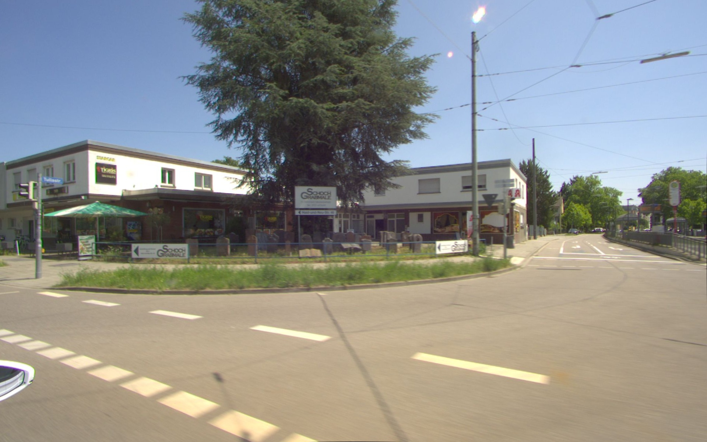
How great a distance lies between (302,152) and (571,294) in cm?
1734

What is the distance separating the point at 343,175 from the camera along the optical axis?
68.2ft

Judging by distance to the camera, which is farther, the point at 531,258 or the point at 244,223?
the point at 244,223

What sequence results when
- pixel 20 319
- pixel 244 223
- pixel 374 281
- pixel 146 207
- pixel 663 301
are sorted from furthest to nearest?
1. pixel 146 207
2. pixel 244 223
3. pixel 374 281
4. pixel 663 301
5. pixel 20 319

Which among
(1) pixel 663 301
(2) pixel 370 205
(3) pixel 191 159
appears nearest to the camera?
(1) pixel 663 301

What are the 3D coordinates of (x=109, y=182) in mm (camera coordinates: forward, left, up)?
(23975, 16196, 2867)

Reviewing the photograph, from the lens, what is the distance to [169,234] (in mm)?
24673

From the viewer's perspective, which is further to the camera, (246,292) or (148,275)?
(148,275)

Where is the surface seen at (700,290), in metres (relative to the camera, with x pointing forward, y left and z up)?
(9.27, -8.88, -1.55)

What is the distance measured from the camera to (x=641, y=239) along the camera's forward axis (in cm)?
3373

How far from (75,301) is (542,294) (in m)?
11.4

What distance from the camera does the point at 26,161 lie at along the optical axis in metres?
28.3

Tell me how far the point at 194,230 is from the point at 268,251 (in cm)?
1050

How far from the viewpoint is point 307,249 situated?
16226 mm

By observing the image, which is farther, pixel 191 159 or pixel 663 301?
pixel 191 159

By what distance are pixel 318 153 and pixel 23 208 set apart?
2844 cm

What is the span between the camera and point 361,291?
1010cm

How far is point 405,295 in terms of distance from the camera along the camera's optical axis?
9.30 metres

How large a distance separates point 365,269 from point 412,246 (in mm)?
9711

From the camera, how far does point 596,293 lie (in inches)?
353

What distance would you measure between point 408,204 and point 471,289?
25.1 m

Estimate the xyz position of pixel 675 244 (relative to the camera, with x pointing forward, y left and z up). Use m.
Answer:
(22.96, -20.45, -0.99)

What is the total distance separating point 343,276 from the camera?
10.9m
